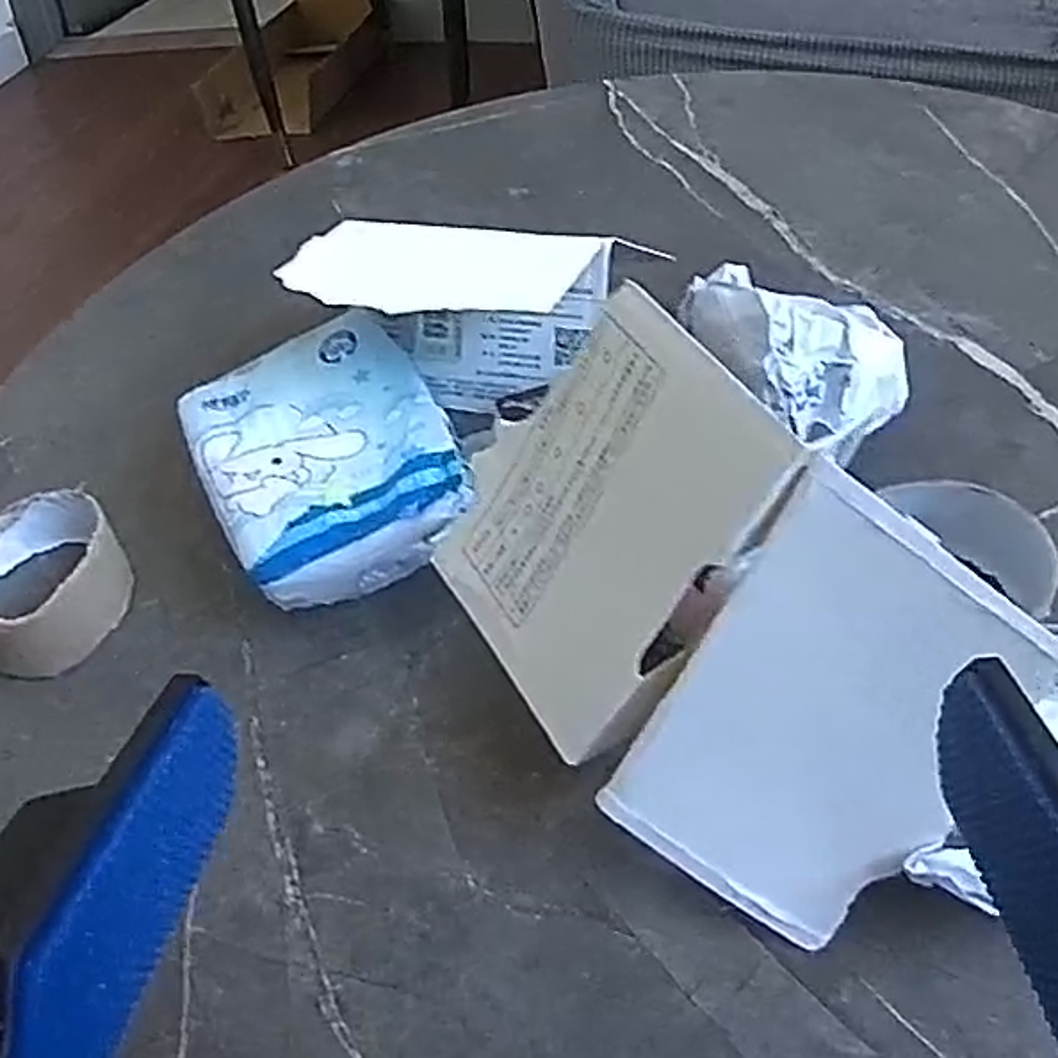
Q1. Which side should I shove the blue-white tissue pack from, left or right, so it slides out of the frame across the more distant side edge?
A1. left

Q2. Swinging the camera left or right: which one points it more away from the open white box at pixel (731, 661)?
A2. left

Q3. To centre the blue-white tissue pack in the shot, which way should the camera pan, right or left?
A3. left

